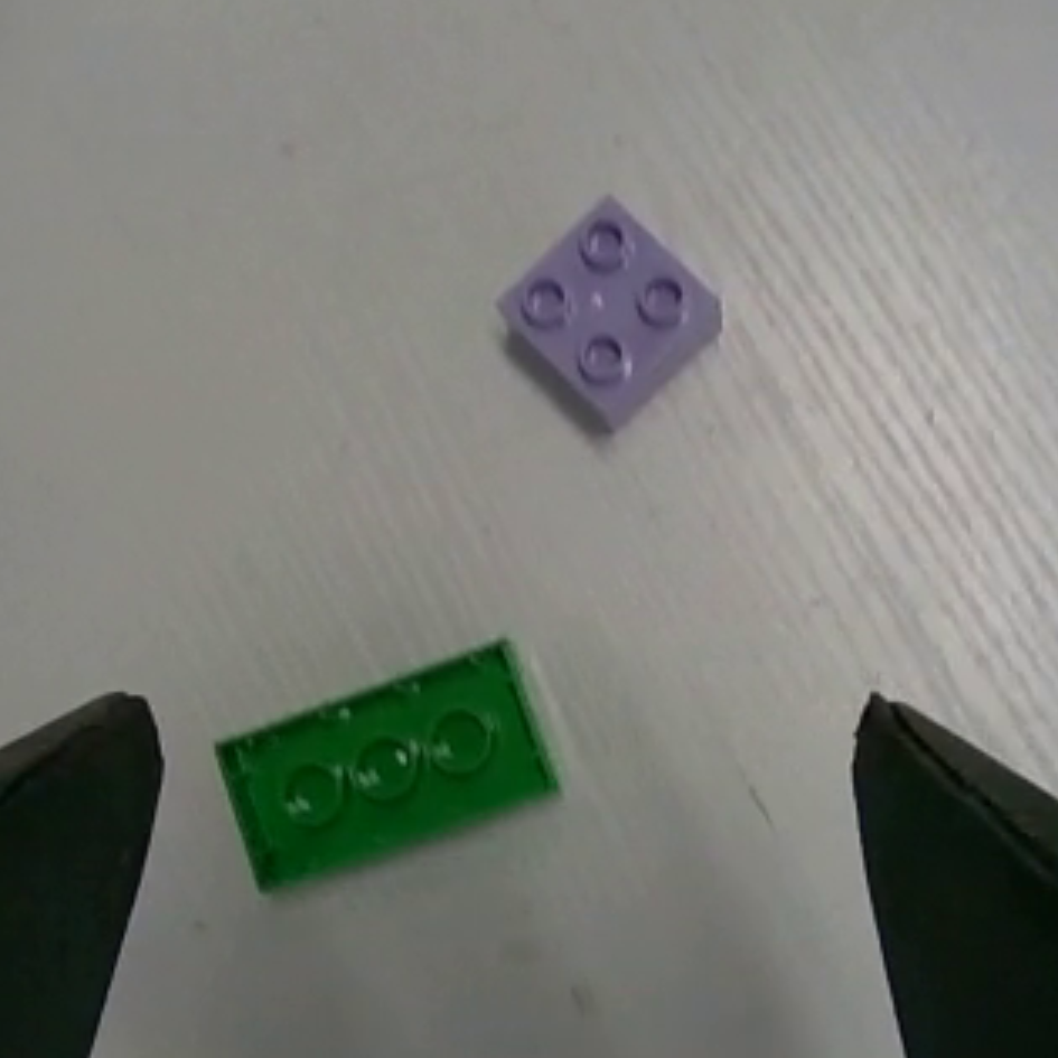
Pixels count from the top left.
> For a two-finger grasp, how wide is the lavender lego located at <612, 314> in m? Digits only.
0.034
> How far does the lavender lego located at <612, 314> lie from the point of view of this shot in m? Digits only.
0.254
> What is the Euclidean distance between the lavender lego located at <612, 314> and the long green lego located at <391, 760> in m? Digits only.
0.099
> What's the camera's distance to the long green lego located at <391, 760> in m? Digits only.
0.266
